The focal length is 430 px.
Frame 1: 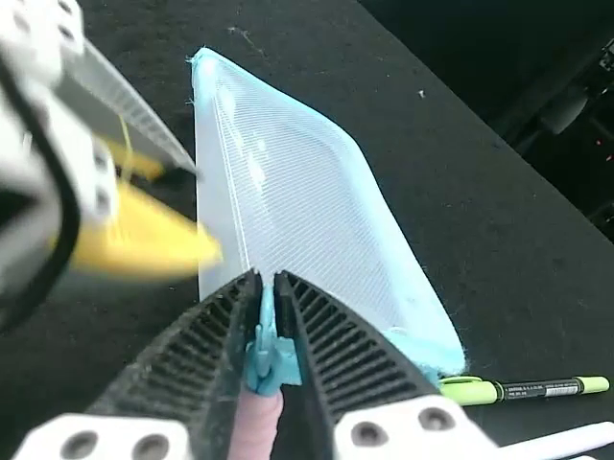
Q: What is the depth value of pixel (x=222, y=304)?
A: 0.119 m.
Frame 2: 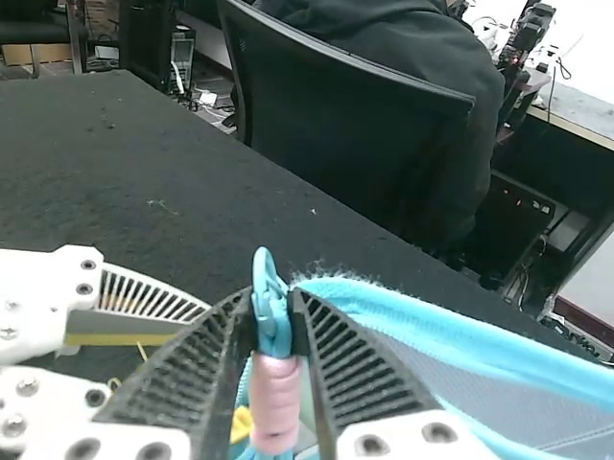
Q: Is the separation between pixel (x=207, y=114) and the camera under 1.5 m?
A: No.
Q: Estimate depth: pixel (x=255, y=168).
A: 0.504 m.
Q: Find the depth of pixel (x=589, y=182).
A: 1.206 m.
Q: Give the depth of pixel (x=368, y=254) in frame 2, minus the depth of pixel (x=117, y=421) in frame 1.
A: 0.369 m.
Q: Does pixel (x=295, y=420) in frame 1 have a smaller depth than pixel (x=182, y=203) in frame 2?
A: Yes.
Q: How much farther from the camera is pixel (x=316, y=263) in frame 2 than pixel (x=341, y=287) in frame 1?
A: 0.181 m.
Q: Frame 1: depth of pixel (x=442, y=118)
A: 0.422 m.
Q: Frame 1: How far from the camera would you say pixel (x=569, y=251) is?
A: 0.375 m.
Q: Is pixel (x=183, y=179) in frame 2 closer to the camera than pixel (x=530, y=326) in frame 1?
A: No.
